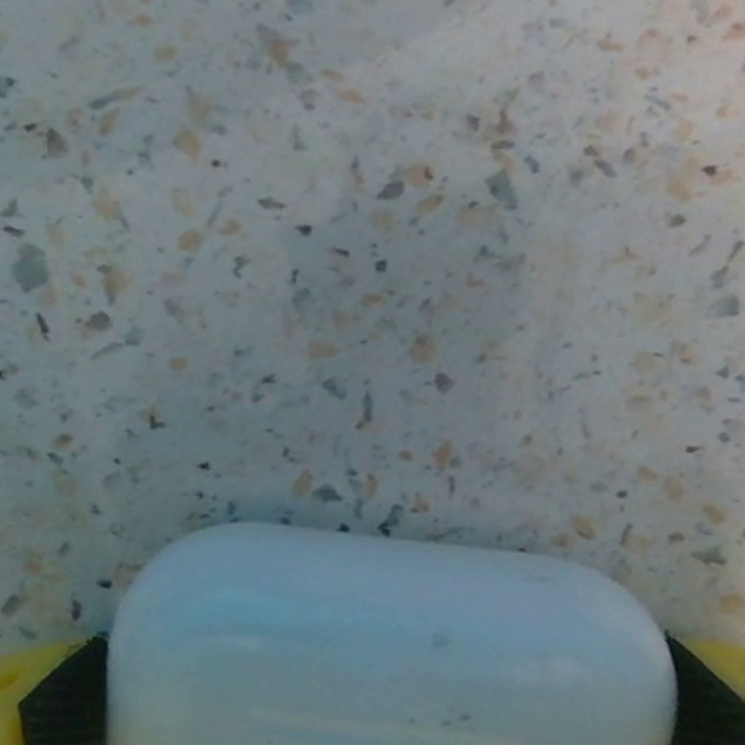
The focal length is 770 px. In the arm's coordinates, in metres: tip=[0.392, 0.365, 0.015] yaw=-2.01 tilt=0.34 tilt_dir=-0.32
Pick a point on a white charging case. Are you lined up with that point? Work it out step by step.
White charging case: at (391, 693)
Spot straight below the gripper: (380, 681)
Error right in the image ~ 0.002 m
Error up in the image ~ 0.008 m
Image right, in the arm's axes = (cos(yaw), sin(yaw)) = (cos(-2.01), sin(-2.01)) = (-0.425, -0.905)
Image up, in the arm's axes = (-sin(yaw), cos(yaw)) = (0.905, -0.425)
Move = error right * image right + error up * image up = 0.002 * (-0.425, -0.905) + 0.008 * (0.905, -0.425) = (0.006, -0.005) m
Goal = tip + move = (0.392, 0.365) + (0.006, -0.005) = (0.398, 0.360) m
Length of the move = sqrt(0.006**2 + (-0.005)**2) = 0.008 m
Lined up (within 0.02 m)? 0.008 < 0.02, so yes
